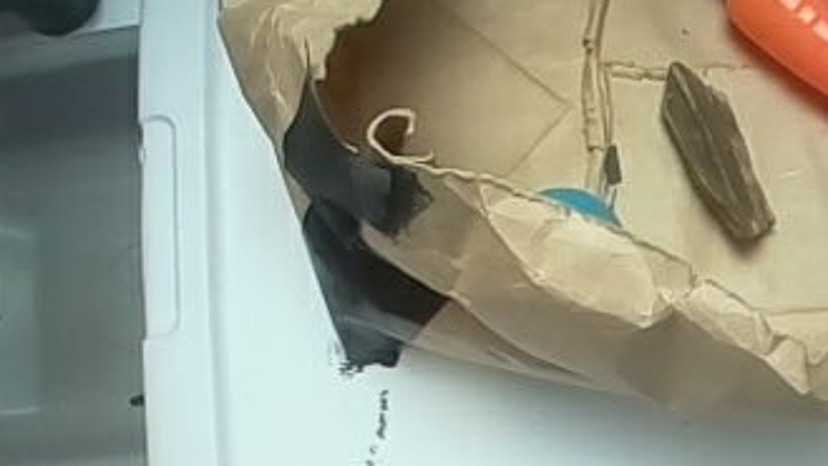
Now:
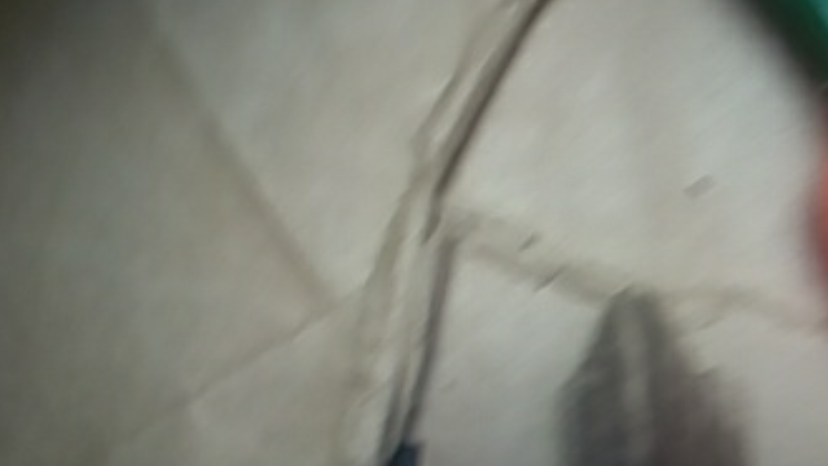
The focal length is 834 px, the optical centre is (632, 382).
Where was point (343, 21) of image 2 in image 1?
[544, 11]
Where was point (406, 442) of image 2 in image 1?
[610, 144]
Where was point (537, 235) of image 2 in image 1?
[633, 63]
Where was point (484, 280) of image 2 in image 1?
[620, 83]
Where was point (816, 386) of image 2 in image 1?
[749, 83]
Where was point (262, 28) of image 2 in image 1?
[516, 22]
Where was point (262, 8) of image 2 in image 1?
[514, 15]
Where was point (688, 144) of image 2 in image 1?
[677, 17]
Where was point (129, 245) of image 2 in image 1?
[489, 108]
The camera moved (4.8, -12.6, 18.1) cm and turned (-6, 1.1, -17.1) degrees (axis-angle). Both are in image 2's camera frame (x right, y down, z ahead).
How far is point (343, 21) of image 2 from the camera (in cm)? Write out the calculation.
Same point in image 1: (544, 11)
Lens distortion: too large to triangulate
Estimated depth: about 11.1 cm
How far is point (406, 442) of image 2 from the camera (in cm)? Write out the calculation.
Same point in image 1: (610, 144)
Lens distortion: small
With the camera's turn undone = (610, 144) rotated by (6, -1.1, 17.1) degrees = (680, 49)
Disparity in y = 49 - 442 = -393 px
Pixels from centre = 49 - 382 = -333 px
Depth = (focal length * move down - pixels from centre * move ahead) / disparity = (834 * (-12.6) - (-333) * 18.1) / (-393) = (-10508.4 - (-6027.3)) / (-393) = -4481.1 / (-393) = 11.4 cm
